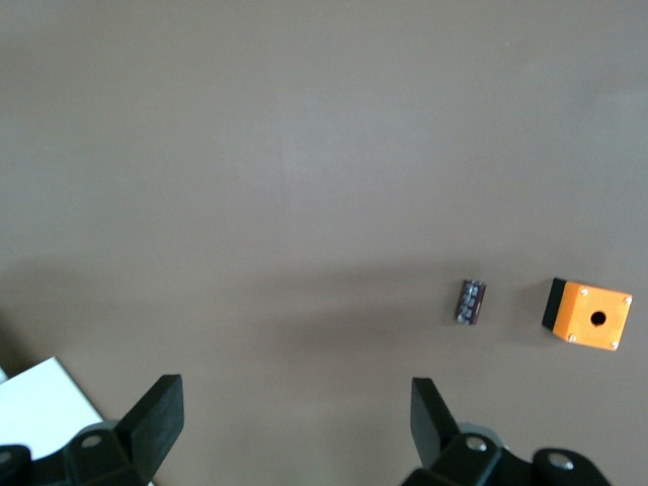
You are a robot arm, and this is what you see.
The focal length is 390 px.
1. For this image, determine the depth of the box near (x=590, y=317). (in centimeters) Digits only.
52.0
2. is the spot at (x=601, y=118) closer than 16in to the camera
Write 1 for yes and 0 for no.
0
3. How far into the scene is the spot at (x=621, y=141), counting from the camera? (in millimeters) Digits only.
549
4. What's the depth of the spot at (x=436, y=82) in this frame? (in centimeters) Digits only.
54.7
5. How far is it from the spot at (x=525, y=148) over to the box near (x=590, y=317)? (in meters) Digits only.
0.247
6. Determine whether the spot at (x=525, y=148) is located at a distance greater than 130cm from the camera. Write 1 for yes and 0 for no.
0
